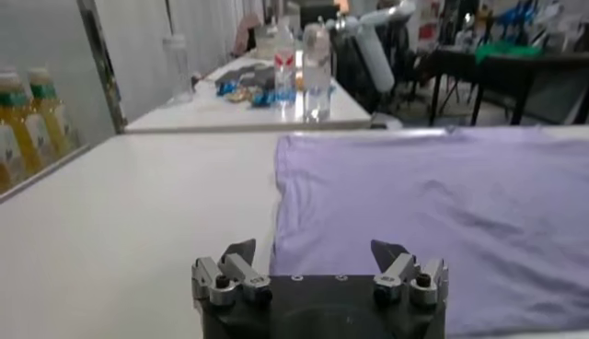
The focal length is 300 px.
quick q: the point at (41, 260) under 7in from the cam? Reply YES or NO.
NO
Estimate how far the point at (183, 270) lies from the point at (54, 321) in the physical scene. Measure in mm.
101mm or so.
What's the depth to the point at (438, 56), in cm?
Approximately 281.4cm.
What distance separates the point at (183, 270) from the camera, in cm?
The point at (183, 270) sits about 28.7cm away.
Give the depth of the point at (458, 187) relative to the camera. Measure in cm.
Roughly 40.7cm.
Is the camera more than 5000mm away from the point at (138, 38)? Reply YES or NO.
NO
